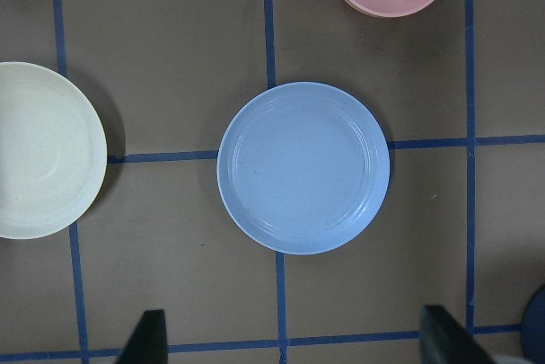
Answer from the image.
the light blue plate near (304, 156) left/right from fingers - Right 41 millimeters.
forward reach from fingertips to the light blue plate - 345 millimeters.
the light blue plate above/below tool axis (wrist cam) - Up 31 millimeters.
